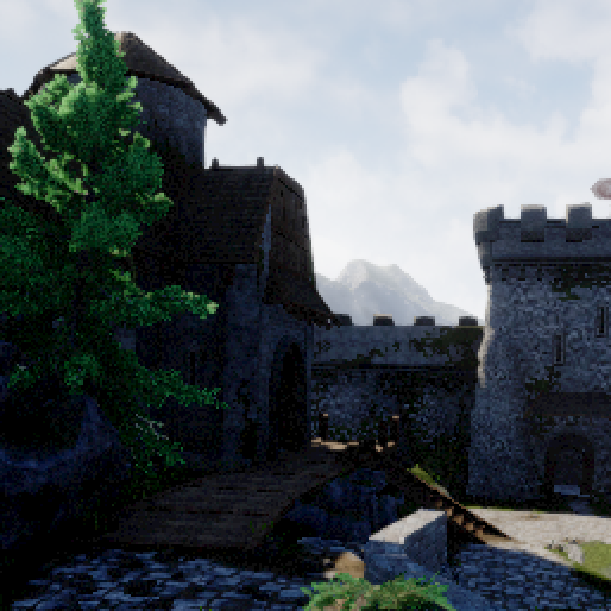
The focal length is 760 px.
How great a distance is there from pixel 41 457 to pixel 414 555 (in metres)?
5.37

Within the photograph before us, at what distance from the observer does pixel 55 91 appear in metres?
14.7

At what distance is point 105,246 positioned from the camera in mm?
13016

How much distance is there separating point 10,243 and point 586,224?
124 feet

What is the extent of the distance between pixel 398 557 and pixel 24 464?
17.0ft

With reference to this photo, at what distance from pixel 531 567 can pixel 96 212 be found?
44.7ft

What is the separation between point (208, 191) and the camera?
78.8 ft

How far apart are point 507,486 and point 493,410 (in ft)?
14.7

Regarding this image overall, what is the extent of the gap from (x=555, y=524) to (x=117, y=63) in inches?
1145

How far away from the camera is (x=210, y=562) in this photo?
422 inches

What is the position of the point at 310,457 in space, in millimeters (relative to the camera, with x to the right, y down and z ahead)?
(180, 4987, 24100)

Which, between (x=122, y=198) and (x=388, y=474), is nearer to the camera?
(x=122, y=198)

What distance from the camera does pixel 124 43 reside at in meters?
26.2

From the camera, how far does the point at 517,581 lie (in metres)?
17.2

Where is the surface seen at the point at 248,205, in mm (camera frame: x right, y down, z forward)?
(-1664, -2844, 23241)

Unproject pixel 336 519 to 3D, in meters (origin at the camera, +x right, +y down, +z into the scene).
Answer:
(0.66, 4.54, 15.54)

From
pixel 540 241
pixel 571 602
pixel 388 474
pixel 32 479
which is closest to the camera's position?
pixel 32 479

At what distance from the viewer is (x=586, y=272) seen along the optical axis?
4423 centimetres

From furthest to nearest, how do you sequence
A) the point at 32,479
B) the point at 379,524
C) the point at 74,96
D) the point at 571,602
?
the point at 379,524
the point at 571,602
the point at 74,96
the point at 32,479

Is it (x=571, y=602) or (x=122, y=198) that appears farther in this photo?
(x=571, y=602)

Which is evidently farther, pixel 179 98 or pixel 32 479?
pixel 179 98

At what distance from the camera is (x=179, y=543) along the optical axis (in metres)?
11.5

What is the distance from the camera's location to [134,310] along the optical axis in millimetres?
12338
